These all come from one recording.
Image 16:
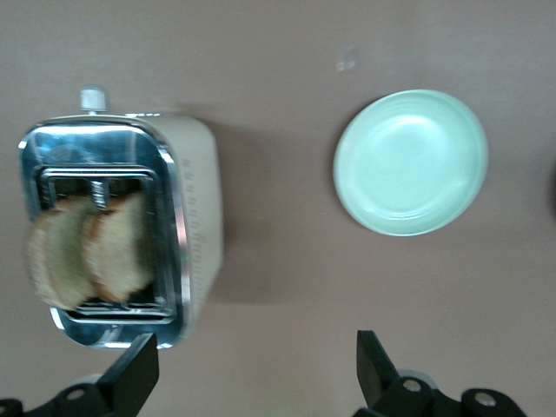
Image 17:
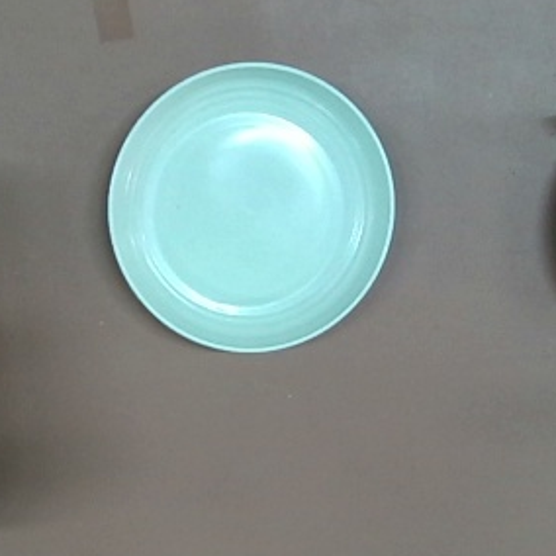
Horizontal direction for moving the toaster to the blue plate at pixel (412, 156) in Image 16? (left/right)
Right
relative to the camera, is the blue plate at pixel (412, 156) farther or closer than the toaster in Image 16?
Farther
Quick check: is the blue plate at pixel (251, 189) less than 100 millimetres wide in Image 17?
No
